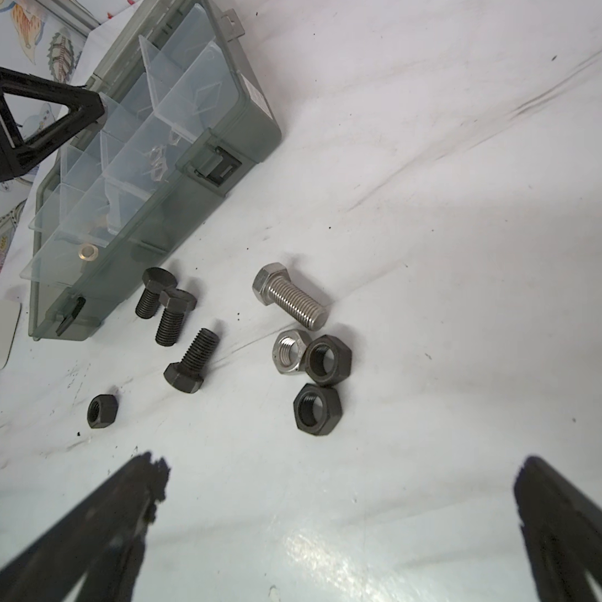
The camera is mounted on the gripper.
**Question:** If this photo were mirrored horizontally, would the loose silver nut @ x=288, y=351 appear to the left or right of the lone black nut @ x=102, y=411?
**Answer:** left

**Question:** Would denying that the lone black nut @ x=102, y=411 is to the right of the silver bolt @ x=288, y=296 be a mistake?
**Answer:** no

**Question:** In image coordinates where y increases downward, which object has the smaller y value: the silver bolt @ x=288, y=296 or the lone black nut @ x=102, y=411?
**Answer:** the silver bolt

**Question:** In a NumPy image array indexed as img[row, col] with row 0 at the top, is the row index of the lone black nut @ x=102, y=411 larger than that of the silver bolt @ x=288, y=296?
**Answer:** yes

